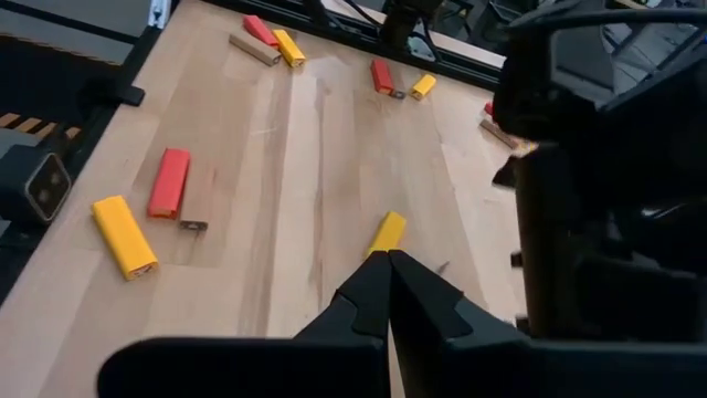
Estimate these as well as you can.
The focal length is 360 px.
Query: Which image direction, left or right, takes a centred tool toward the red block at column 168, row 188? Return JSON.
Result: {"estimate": "left"}
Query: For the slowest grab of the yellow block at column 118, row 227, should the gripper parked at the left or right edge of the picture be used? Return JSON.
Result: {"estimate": "right"}
